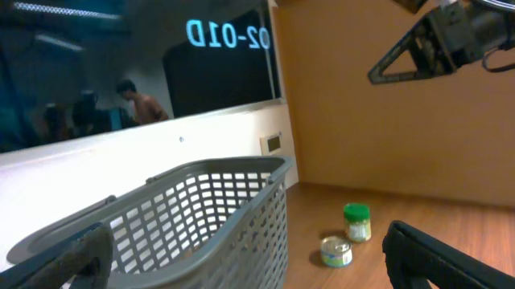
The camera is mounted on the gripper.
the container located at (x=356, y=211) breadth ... 6.1 centimeters
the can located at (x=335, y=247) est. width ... 7.0 centimeters
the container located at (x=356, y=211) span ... 10.3 centimeters
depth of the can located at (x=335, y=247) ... 63.8 centimeters
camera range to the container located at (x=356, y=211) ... 69.5 centimeters
